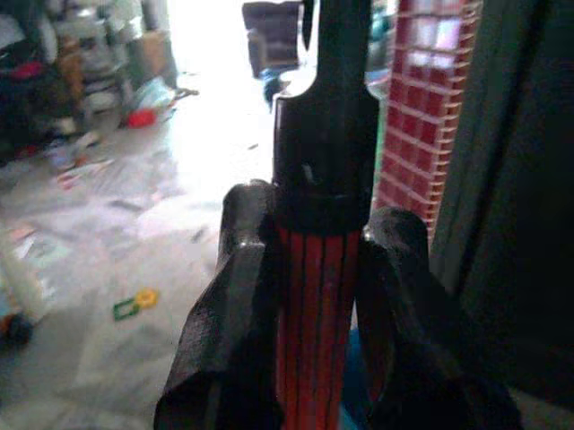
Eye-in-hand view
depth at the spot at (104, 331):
41 inches.
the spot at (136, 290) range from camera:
46 inches.
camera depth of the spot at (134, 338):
40 inches.
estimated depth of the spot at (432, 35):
22 inches.
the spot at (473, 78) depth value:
21 inches.
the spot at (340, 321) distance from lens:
4 inches.
